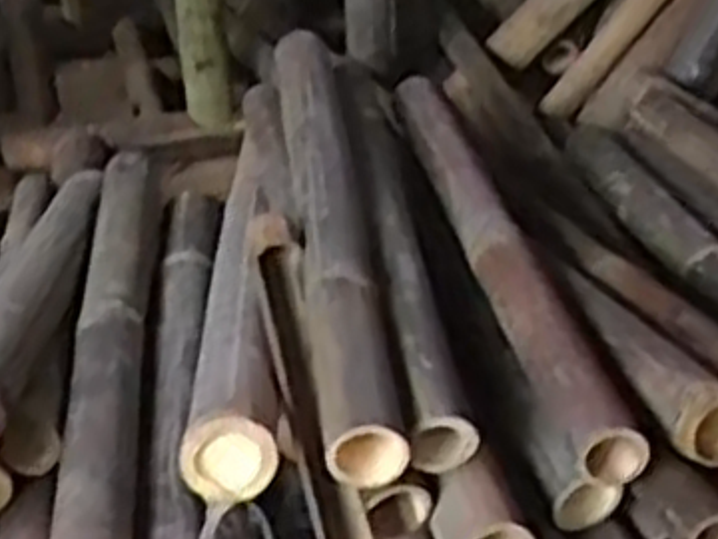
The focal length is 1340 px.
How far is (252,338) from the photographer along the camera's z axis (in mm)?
1102

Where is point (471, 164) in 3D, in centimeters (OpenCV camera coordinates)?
(11.1, -10.3, 132.9)

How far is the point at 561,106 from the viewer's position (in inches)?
71.29

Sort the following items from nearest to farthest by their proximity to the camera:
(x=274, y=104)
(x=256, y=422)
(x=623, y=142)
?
1. (x=256, y=422)
2. (x=274, y=104)
3. (x=623, y=142)

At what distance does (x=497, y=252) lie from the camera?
3.977 ft

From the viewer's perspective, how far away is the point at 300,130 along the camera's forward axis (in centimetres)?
130.7

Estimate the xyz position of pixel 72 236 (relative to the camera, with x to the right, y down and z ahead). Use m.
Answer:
(-0.292, -0.034, 1.365)

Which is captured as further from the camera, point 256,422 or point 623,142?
point 623,142

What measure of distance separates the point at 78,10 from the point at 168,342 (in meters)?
1.29

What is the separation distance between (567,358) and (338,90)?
43.8 cm

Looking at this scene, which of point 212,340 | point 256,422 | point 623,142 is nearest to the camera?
point 256,422

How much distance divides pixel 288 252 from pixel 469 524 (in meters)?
0.29

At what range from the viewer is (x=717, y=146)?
1.52m

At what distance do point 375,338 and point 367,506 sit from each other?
0.13 m

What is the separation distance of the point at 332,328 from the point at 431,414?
118 mm

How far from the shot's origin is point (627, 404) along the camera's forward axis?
106.0 centimetres

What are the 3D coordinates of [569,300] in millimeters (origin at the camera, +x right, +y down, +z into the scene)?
(182, 27, 1166)

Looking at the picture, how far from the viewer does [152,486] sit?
105.7cm

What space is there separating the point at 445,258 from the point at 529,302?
0.365ft

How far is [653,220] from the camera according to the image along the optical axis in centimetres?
141.6

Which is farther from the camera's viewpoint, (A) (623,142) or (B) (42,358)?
(A) (623,142)

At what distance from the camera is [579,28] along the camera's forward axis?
79.49 inches

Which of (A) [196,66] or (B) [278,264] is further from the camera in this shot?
(A) [196,66]
